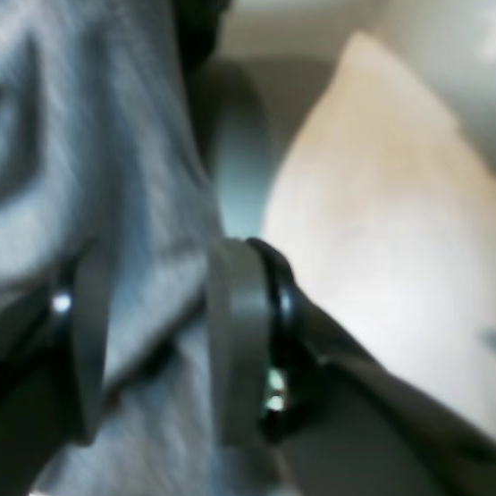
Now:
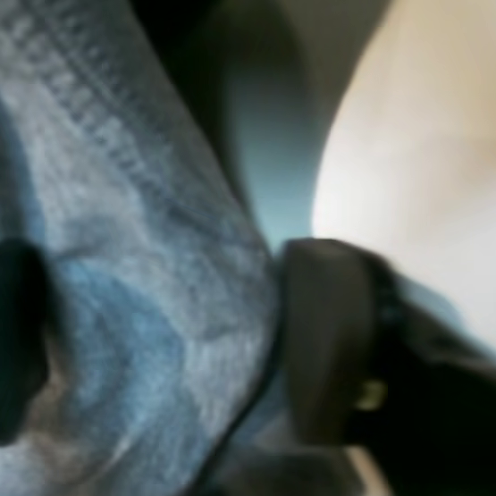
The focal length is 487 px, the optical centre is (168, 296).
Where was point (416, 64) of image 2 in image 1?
[329, 112]
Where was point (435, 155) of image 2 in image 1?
[334, 165]
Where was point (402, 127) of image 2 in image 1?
[317, 146]
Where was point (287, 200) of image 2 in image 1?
[243, 184]
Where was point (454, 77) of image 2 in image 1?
[349, 121]
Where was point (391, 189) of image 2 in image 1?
[307, 182]
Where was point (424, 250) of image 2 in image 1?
[323, 220]
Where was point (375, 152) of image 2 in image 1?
[300, 159]
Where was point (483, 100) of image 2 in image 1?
[363, 136]
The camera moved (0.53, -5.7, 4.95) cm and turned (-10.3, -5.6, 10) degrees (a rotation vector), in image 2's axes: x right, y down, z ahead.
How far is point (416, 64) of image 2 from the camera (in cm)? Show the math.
Match in image 1: (329, 112)
Lens distortion: small
Corrected for the turn = (329, 112) rotated by (10.3, 5.6, -10) degrees = (355, -40)
Shift in y = -40 - 64 = -104 px
Pixels from centre = -40 - 296 = -336 px
Depth = (focal length * move down - pixels from centre * move ahead) / shift = (487 * (-5.7) - (-336) * 4.95) / (-104) = (-2775.9 - (-1663.2)) / (-104) = -1112.7 / (-104) = 10.7 cm
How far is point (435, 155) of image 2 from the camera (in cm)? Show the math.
Match in image 1: (334, 165)
Lens distortion: small
Corrected for the turn = (334, 165) rotated by (10.3, 5.6, -10) degrees = (367, 23)
Shift in y = 23 - 155 = -132 px
Pixels from centre = 23 - 296 = -273 px
Depth = (focal length * move down - pixels from centre * move ahead) / shift = (487 * (-5.7) - (-273) * 4.95) / (-132) = (-2775.9 - (-1351.35)) / (-132) = -1424.55 / (-132) = 10.8 cm
